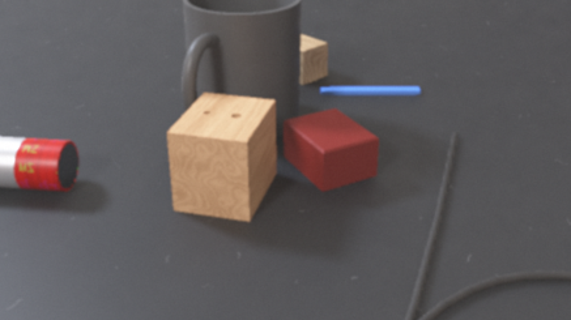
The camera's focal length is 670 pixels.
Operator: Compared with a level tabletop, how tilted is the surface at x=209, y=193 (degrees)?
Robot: 90
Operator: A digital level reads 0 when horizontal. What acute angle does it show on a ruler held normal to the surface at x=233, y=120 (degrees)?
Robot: 88
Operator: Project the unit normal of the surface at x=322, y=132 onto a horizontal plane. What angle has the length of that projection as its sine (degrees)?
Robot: 0
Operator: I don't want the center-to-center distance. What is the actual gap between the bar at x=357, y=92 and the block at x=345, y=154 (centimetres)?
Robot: 9
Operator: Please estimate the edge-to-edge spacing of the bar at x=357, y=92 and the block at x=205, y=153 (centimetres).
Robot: 14
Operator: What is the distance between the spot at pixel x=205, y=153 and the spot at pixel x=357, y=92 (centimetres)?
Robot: 22
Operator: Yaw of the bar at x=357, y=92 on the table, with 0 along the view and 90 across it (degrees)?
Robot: 90
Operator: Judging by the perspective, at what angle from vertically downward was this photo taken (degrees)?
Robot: 61
